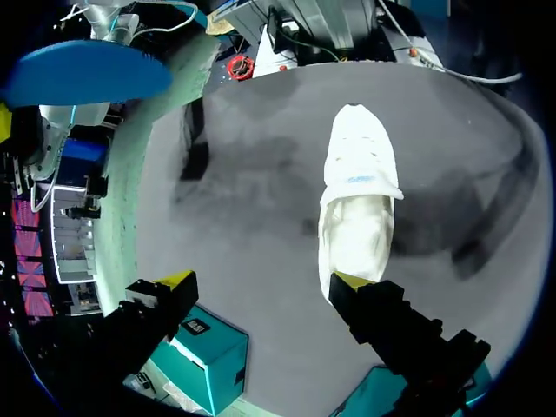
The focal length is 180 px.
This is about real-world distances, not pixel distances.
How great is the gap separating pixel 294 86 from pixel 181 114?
0.424 meters

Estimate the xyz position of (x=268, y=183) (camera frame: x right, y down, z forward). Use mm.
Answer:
(-7, -46, 350)

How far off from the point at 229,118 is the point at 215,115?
0.214 feet

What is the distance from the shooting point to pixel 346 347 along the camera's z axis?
0.253m

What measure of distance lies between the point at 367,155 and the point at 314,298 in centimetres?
25.0

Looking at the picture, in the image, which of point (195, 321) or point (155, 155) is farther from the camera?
point (155, 155)

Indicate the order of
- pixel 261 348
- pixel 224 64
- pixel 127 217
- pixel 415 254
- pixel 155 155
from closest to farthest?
1. pixel 415 254
2. pixel 261 348
3. pixel 155 155
4. pixel 224 64
5. pixel 127 217

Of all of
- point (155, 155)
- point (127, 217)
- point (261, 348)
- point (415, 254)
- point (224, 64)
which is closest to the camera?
point (415, 254)

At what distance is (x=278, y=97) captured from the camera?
13.73 inches

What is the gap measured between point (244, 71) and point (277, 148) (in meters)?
1.446

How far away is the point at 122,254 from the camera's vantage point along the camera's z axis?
9.095 feet

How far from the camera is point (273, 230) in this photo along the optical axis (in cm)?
34.0

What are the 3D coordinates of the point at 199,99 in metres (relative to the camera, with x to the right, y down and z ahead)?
(-0.232, -0.348, 0.484)

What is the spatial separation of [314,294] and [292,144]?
10.93 inches

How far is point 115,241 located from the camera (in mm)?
3050

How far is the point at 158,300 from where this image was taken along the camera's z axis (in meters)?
0.060

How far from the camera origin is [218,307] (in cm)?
40.0

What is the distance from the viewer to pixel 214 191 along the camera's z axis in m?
0.418

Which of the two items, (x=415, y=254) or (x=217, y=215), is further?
(x=217, y=215)

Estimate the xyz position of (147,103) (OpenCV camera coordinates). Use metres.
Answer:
(-2.544, -2.130, 2.668)

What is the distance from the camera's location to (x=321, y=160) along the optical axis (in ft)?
0.991

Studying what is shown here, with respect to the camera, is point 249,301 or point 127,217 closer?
point 249,301

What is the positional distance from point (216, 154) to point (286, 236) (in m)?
0.260
